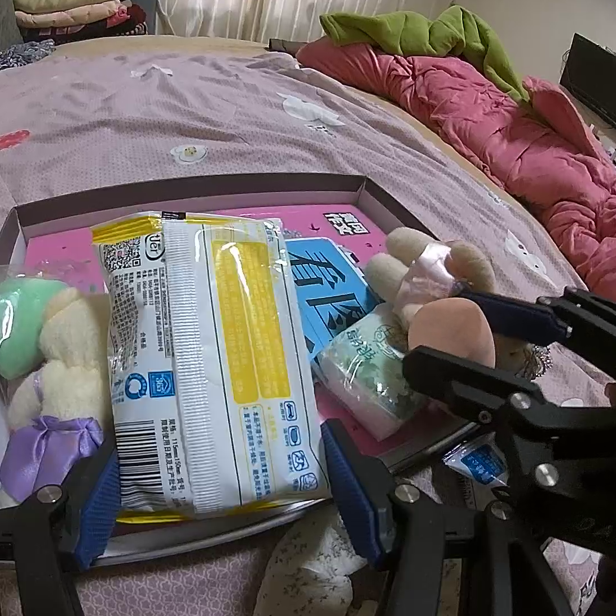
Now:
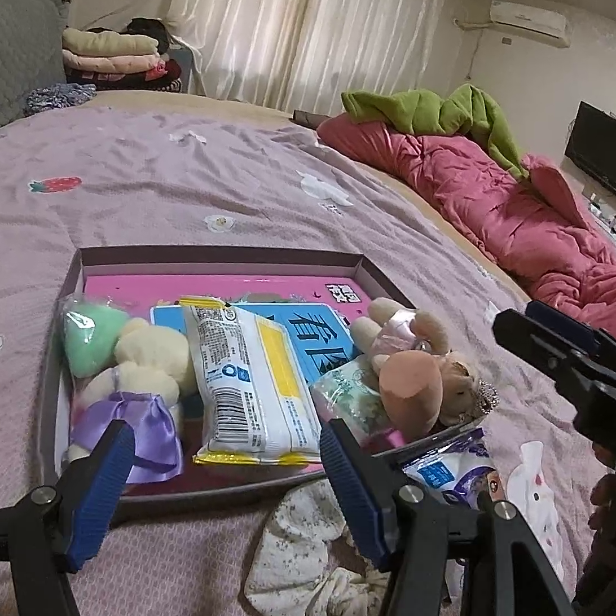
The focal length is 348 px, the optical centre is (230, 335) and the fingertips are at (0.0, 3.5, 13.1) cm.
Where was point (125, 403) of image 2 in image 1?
[48, 434]
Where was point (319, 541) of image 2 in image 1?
[341, 578]
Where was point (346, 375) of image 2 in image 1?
[366, 336]
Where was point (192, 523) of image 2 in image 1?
[168, 573]
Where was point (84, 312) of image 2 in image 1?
[4, 293]
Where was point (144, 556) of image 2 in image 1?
[114, 615]
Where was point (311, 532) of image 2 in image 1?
[330, 568]
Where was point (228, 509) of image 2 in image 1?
[215, 550]
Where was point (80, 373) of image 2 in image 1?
[9, 374]
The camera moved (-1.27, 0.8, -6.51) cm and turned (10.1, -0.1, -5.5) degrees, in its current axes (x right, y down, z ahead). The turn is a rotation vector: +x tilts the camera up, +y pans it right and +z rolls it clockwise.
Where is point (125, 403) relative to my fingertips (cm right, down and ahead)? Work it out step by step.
Match in image 1: (48, 434)
Lens distortion: too large to triangulate
Estimated depth ≈ 16.5 cm
Right of the camera ≈ -5.2 cm
Down from the camera ≈ 3.4 cm
From the fingertips = (right, down, depth) - fingertips = (-5.2, 3.4, 16.5) - (0.0, 3.5, 13.1) = (-5.2, -0.1, 3.4) cm
Between the fingers? no
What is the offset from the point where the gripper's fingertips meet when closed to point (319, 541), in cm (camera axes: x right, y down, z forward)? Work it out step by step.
Match in image 1: (341, 578)
Lens distortion: too large to triangulate
Estimated depth ≈ 15.1 cm
Right of the camera ≈ 4.6 cm
Down from the camera ≈ 10.6 cm
From the fingertips = (right, down, depth) - fingertips = (4.6, 10.6, 15.1) - (0.0, 3.5, 13.1) = (4.6, 7.1, 2.0) cm
Between the fingers? no
